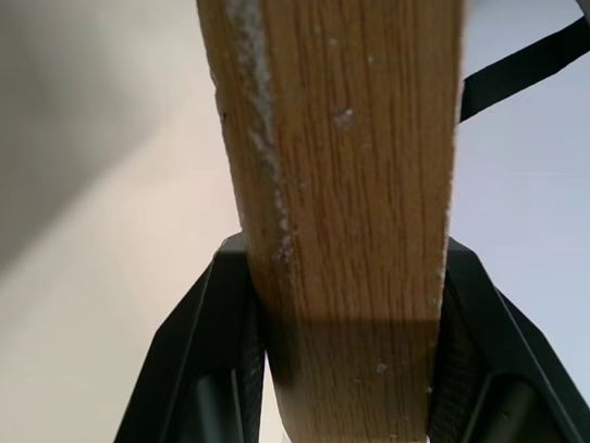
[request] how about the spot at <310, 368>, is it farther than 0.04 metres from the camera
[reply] yes
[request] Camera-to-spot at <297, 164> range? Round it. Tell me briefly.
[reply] I'd estimate 0.06 metres.
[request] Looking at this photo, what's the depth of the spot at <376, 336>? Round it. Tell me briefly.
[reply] Estimated at 0.07 metres.
